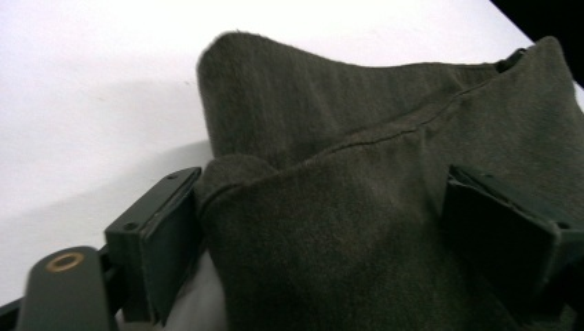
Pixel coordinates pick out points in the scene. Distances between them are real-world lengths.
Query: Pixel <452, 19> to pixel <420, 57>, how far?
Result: 11 cm
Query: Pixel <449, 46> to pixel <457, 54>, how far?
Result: 1 cm
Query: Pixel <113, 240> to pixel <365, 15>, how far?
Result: 25 cm
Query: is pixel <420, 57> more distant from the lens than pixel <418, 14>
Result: no
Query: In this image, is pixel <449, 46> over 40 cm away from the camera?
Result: no
